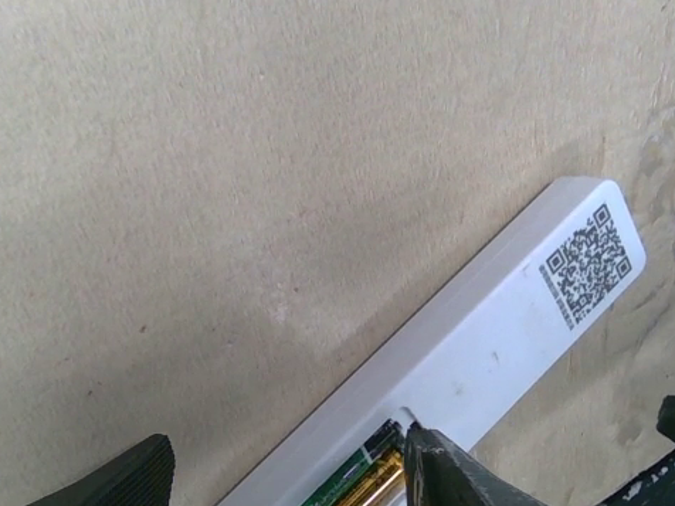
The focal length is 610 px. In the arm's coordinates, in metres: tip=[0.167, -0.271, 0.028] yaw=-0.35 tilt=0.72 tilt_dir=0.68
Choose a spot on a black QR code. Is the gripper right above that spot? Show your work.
Black QR code: at (583, 270)
Spot straight below the gripper: (267, 411)
Offset right in the picture ≈ 0.088 m
Offset up in the picture ≈ 0.037 m
Picture right, in the arm's axes = (cos(yaw), sin(yaw)) = (cos(-0.35), sin(-0.35)) = (0.939, -0.343)
Picture up, in the arm's axes = (-sin(yaw), cos(yaw)) = (0.343, 0.939)
Move = offset right · picture right + offset up · picture up = 0.088 · (0.939, -0.343) + 0.037 · (0.343, 0.939) = (0.095, 0.005) m
New position = tip + move = (0.167, -0.271) + (0.095, 0.005) = (0.262, -0.266) m
Length of the move = √(0.095² + 0.005²) = 0.095 m
Lined up (within 0.02 m)? 0.095 ≥ 0.02, so no
